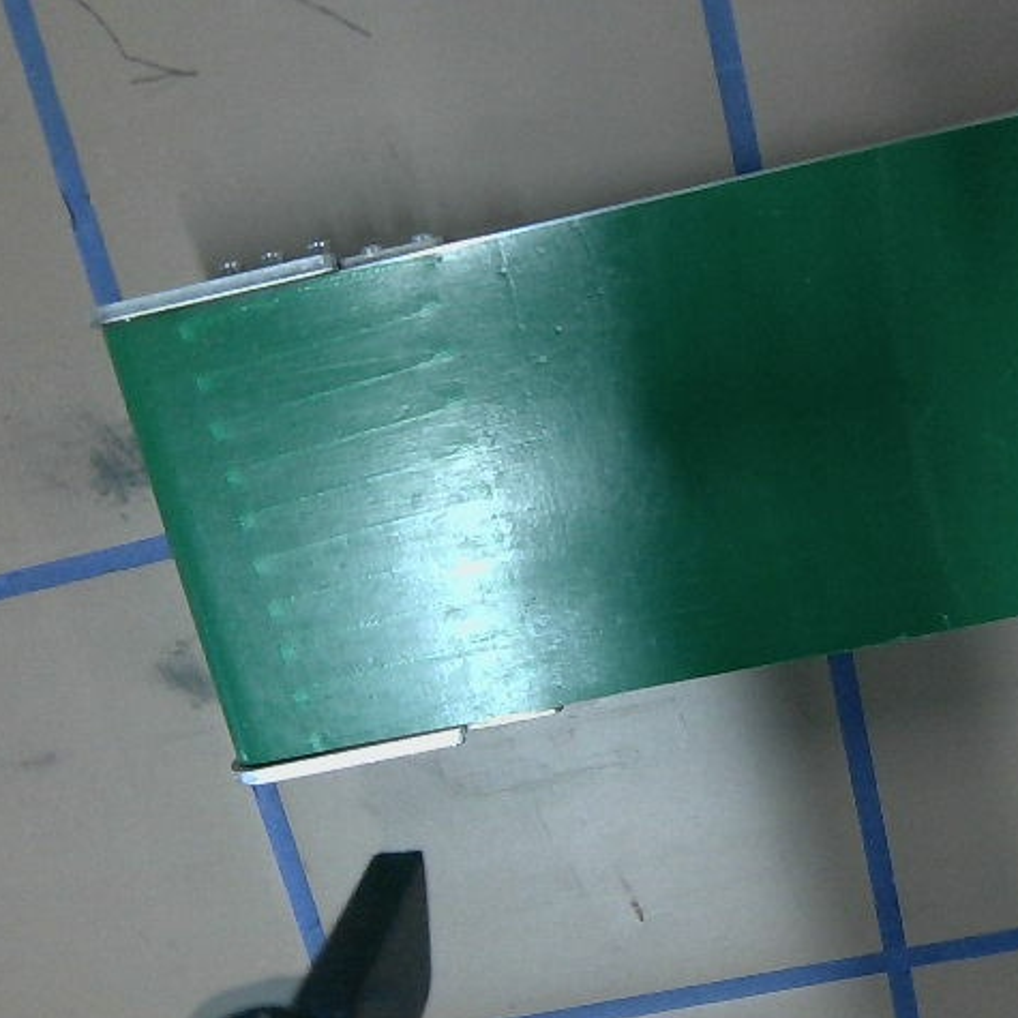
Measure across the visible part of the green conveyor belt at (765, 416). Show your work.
Physical size ~ 14.6 cm
Edge pixels: (713, 187), (818, 649)
Size in the image = sqrt((818 - 713)**2 + (649 - 187)**2) = 474 px
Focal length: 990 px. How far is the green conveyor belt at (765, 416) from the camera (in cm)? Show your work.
Depth = focal length * physical size / size in the image = 990 * 14.6 / 474 = 30.5 cm
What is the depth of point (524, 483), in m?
0.311
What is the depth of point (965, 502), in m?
0.309
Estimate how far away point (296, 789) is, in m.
0.407
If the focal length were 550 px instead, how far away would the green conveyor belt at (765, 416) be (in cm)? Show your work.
Depth = focal length * physical size / size in the image = 550 * 14.6 / 474 = 16.9 cm
